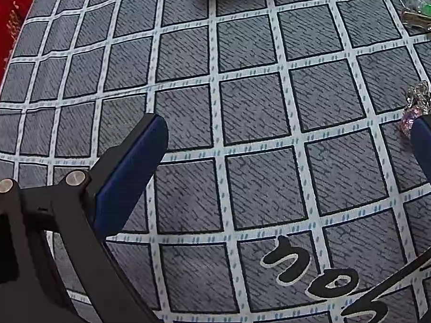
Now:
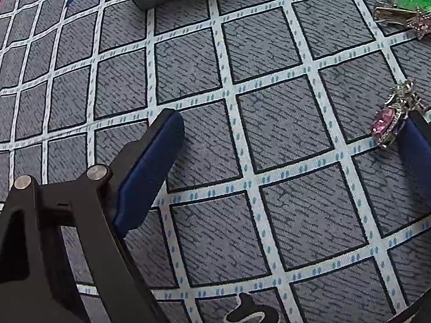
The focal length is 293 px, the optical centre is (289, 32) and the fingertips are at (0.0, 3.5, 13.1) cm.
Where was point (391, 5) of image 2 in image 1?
[416, 12]
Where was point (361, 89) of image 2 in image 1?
[389, 73]
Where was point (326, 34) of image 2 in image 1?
[363, 29]
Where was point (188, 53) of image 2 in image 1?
[247, 33]
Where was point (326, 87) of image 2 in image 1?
[361, 70]
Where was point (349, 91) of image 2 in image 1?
[379, 75]
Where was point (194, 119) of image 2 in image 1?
[252, 86]
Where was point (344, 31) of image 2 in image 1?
[378, 28]
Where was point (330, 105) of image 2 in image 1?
[364, 84]
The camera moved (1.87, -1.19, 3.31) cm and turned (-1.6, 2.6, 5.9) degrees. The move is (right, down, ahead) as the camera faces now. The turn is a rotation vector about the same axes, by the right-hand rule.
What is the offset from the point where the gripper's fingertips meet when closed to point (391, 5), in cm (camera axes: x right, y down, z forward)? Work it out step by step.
Match in image 1: (416, 12)
Lens distortion: too large to triangulate
Depth ~ 14.6 cm
Right of the camera ~ 5.3 cm
Down from the camera ~ -1.4 cm
From the fingertips = (right, down, depth) - fingertips = (5.3, -1.4, 14.6) - (0.0, 3.5, 13.1) = (5.3, -4.9, 1.5) cm
Between the fingers? no
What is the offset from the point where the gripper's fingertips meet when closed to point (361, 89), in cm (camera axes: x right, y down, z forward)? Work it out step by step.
Match in image 1: (389, 73)
Lens distortion: small
Corrected for the turn = (389, 73) rotated by (1.6, -2.6, -5.9) degrees = (377, 55)
Parallax in y = 55 - 89 = -34 px
Pixels from centre = 55 - 32 = 23 px
Depth = (focal length * move down - pixels from centre * move ahead) / parallax = (293 * (-1.19) - 23 * 3.31) / (-34) = (-348.67 - 76.13) / (-34) = -424.8 / (-34) = 12.5 cm
Right of the camera = (x - centre x) * depth / focal length = (361 - 289) * 12.5 / 293 = 3.1 cm
Down from the camera = (y - centre y) * depth / focal length = (89 - 32) * 12.5 / 293 = 2.4 cm
From the fingertips = (right, down, depth) - fingertips = (3.1, 2.4, 12.5) - (0.0, 3.5, 13.1) = (3.1, -1.1, -0.6) cm
Between the fingers? maybe
